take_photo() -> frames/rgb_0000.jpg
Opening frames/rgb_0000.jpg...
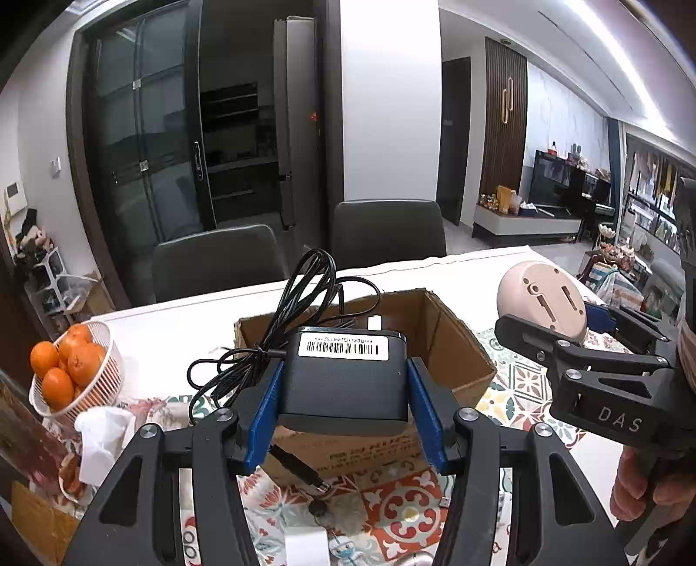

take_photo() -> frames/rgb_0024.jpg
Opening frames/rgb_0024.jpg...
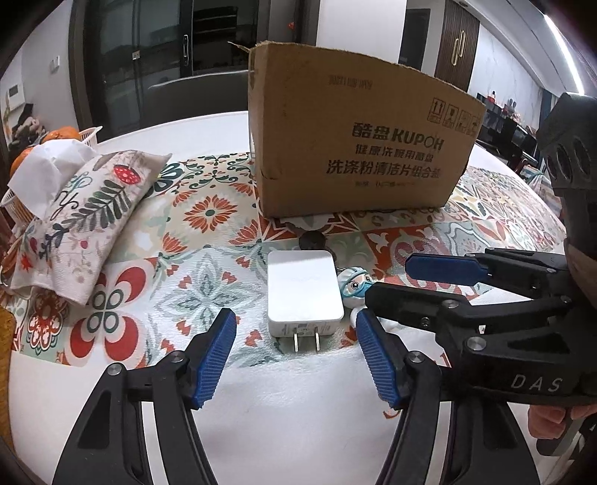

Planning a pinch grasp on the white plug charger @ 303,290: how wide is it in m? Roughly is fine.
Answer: 0.04
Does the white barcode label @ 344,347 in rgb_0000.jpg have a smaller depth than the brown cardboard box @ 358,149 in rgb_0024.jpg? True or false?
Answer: True.
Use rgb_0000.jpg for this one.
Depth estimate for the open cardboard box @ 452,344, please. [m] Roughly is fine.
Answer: 0.29
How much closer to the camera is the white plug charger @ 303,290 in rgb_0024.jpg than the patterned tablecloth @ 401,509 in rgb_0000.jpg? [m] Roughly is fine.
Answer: 0.09
